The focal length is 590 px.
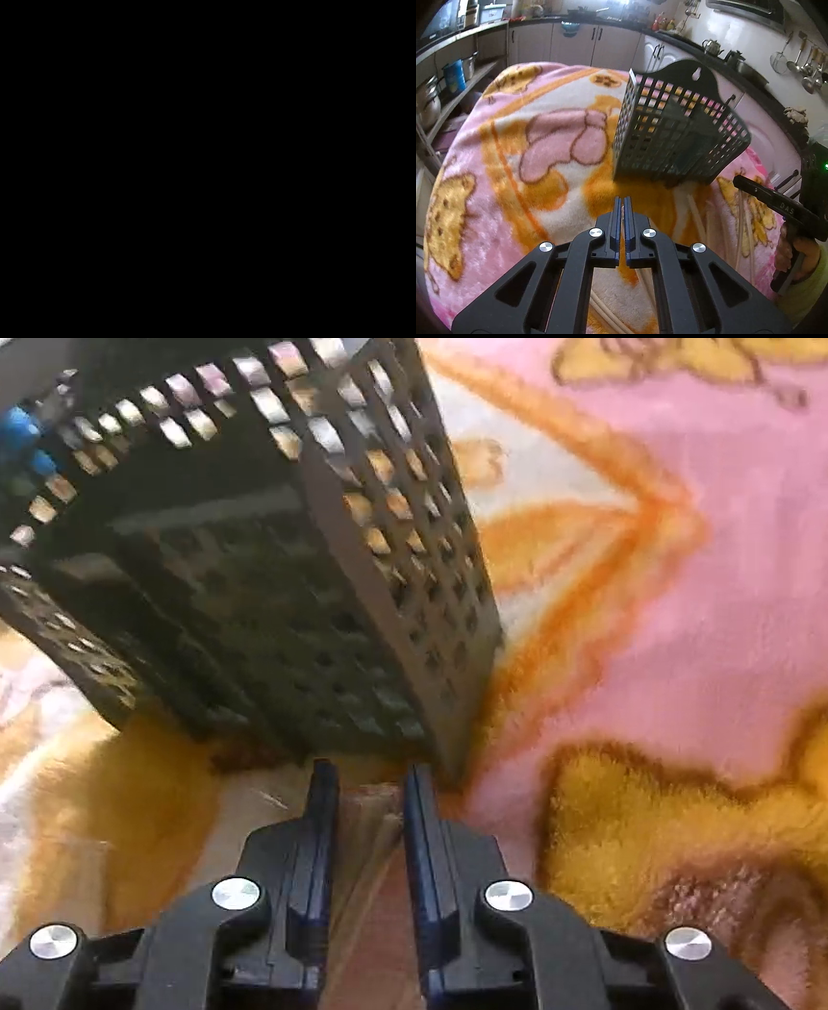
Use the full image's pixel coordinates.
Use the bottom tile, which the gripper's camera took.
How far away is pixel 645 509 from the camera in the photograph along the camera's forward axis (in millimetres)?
218

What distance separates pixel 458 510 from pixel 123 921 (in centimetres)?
18.2

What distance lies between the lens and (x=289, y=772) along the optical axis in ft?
0.653

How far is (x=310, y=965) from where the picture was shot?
0.071 metres

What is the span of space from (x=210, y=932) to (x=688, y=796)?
0.129 metres

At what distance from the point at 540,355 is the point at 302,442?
0.297m

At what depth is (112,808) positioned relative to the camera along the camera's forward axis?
21.7cm

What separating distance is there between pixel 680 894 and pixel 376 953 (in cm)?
8.4

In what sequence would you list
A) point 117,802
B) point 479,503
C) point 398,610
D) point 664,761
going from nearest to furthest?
point 398,610
point 664,761
point 117,802
point 479,503

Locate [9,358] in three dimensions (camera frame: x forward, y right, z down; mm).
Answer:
(1165, -1101, -860)

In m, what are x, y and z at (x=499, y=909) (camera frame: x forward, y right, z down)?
(0.077, 0.012, 0.033)

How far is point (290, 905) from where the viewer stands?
0.257ft

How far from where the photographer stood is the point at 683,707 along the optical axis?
16.5 centimetres

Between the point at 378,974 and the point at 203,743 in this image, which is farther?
the point at 203,743

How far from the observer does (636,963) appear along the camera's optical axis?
7.2cm

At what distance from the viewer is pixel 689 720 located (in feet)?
0.531

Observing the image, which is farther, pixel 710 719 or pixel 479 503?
pixel 479 503
